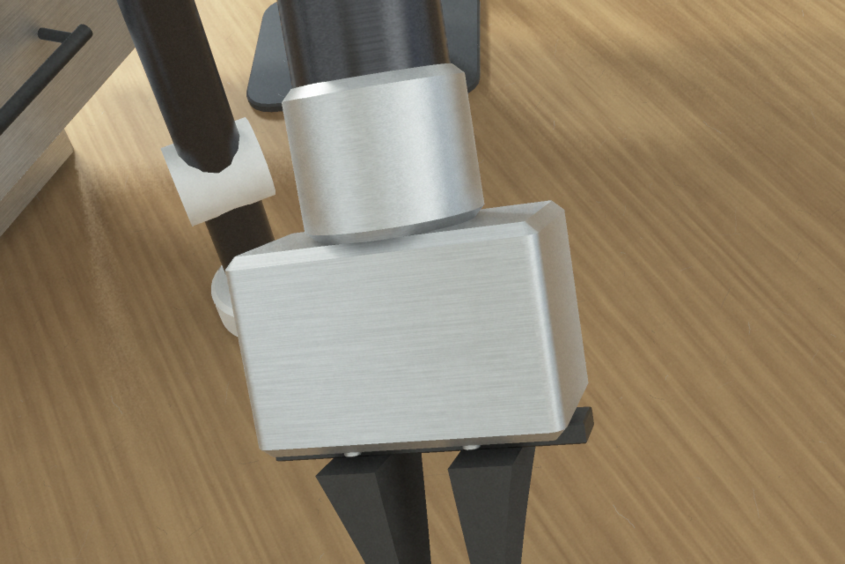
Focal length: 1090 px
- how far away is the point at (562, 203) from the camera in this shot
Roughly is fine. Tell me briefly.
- 0.89 metres.
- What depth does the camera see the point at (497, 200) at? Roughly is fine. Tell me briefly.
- Roughly 0.91 metres from the viewpoint.
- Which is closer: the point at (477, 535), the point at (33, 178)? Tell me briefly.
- The point at (477, 535) is closest.
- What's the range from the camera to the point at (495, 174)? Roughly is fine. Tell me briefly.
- It's 0.93 metres away.
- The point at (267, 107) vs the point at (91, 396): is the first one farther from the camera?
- yes
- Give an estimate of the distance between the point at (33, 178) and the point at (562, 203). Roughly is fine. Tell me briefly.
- About 0.46 metres, straight-line.
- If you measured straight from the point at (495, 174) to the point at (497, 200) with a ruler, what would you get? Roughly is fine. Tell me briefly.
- Just about 0.03 metres.
